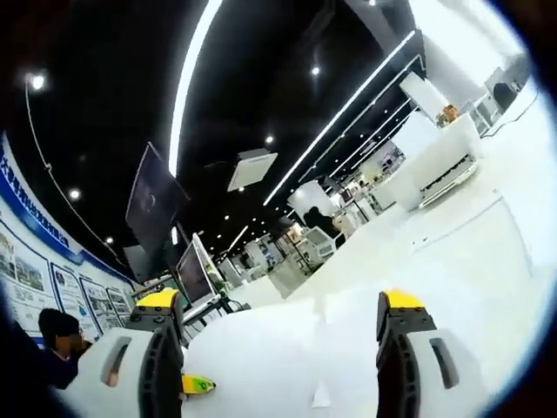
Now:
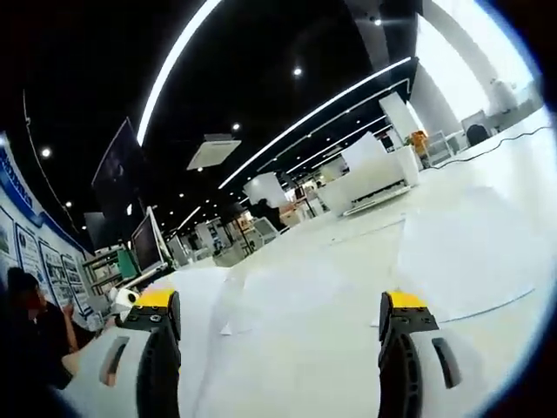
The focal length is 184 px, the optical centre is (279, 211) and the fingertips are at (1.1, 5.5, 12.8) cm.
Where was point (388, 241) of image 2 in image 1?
[499, 229]
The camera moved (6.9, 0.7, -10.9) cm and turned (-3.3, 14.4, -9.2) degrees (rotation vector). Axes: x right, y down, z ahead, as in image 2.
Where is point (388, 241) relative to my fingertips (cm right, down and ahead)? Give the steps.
Match in image 1: (499, 229)
Lens distortion: too large to triangulate
Estimated depth: about 28.5 cm
Right of the camera: about 19.6 cm
Down from the camera: about 5.4 cm
Offset = (right, down, depth) - fingertips = (19.6, 5.4, 28.5) - (1.1, 5.5, 12.8) = (18.5, -0.1, 15.7) cm
If I closed now, would that point be between the fingertips? no
